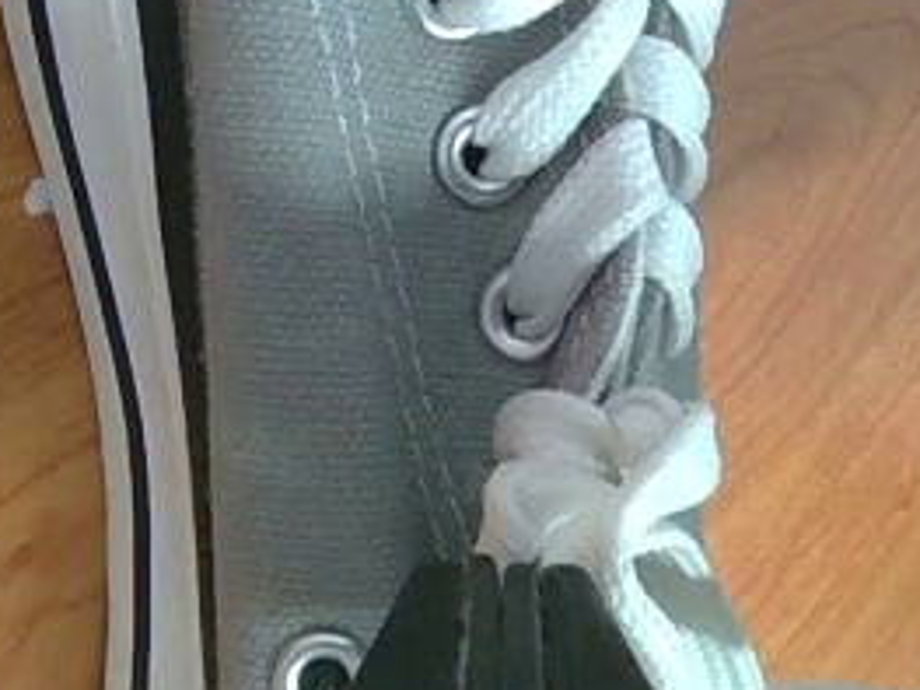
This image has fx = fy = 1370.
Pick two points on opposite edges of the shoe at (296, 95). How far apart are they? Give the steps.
Real span ≈ 6.9 cm
Edge pixels: (34, 124), (712, 51)
Apparent span = √((712 - 34)² + (124 - 51)²) = 682 px
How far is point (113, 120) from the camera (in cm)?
12.8
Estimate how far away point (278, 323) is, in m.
0.120
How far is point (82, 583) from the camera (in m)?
0.148
